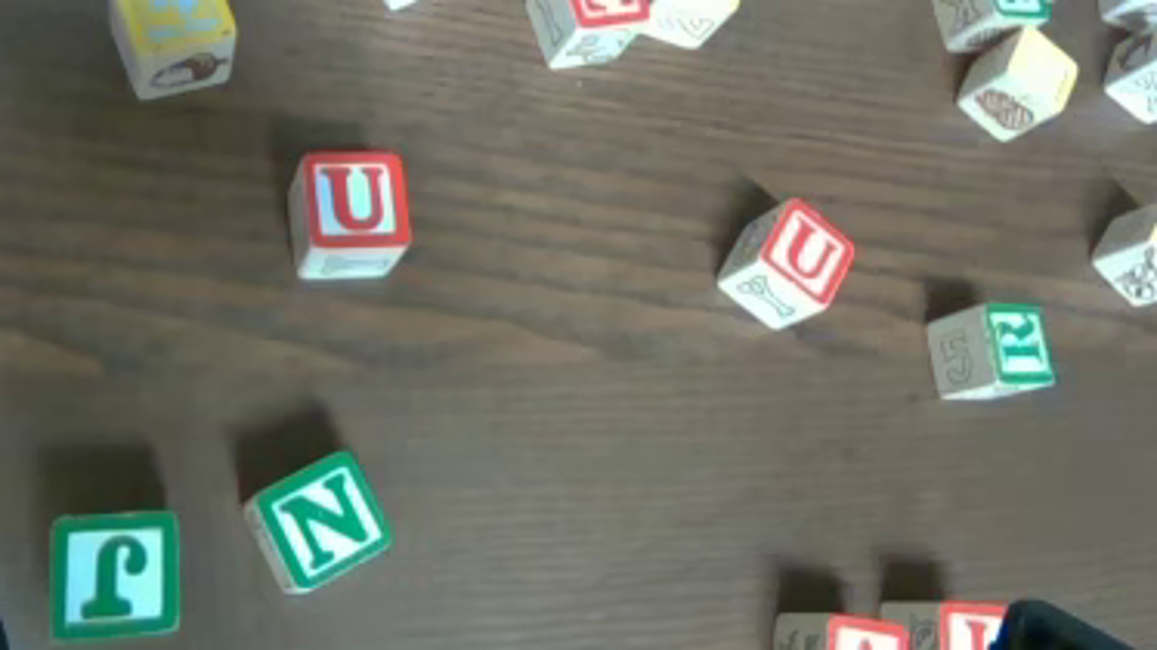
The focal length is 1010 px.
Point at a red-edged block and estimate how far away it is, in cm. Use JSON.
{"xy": [348, 193], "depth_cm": 29.9}
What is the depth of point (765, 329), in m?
0.369
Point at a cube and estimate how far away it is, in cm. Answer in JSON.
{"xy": [313, 518], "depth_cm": 27.0}
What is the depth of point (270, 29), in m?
0.339
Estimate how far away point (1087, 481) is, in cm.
39.9
